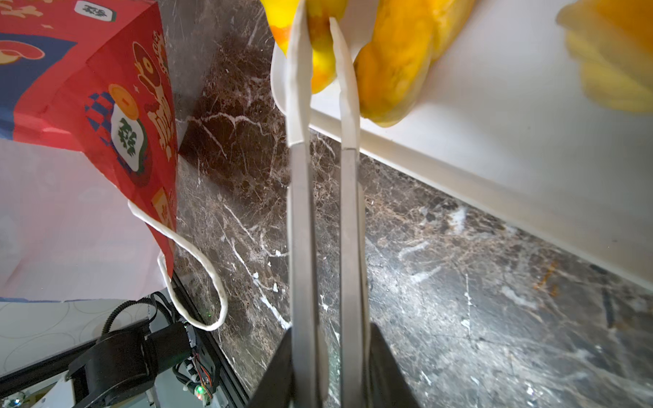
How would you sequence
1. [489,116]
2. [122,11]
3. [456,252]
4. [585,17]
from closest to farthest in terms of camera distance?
[585,17] → [489,116] → [456,252] → [122,11]

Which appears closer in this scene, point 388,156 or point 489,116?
point 489,116

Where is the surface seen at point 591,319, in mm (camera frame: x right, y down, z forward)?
(120, 48, 107)

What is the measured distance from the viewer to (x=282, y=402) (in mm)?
63

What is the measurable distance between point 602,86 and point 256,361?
0.382m

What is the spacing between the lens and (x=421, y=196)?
15.3 centimetres

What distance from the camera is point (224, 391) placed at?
40.0 cm

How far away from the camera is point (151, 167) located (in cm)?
22.7

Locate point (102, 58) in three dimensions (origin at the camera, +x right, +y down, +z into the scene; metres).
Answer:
(-0.175, -0.107, 0.192)

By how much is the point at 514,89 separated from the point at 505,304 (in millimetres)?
104

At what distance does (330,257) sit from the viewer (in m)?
0.211

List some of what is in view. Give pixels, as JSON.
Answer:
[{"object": "bright yellow loaf", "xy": [316, 40]}]

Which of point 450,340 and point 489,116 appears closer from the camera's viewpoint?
point 489,116

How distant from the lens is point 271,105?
24.5cm

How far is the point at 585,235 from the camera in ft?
0.339

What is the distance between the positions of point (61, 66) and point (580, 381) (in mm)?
351

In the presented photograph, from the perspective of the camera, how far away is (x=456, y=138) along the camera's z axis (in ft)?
0.436

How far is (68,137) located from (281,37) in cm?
15.0
